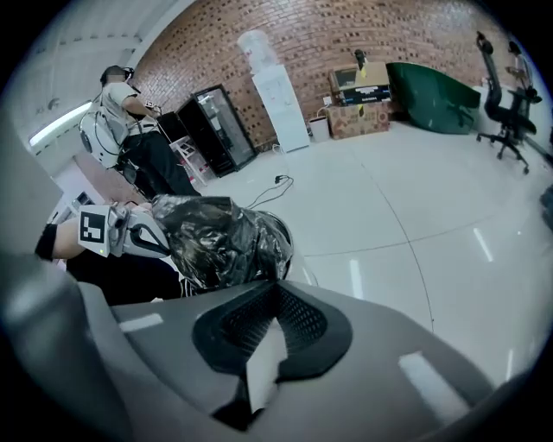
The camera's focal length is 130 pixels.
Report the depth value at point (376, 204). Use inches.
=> Roughly 20.4 inches from the viewpoint.
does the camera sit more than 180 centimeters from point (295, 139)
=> no
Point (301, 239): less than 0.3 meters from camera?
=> no
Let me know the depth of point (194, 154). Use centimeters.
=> About 160.9 centimeters.
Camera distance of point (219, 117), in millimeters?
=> Point (219, 117) sits about 1245 millimeters away.
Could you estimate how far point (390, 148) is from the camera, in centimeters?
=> I'd estimate 75.1 centimeters.
